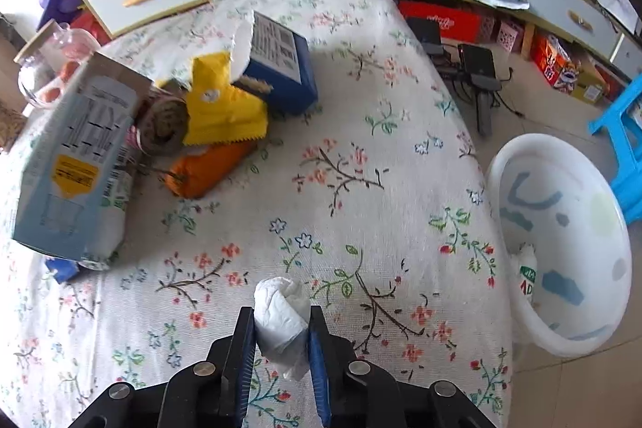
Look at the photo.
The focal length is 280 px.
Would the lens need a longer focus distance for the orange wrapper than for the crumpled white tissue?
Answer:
yes
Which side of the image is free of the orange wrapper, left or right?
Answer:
right
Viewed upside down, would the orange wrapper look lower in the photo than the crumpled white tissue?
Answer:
yes
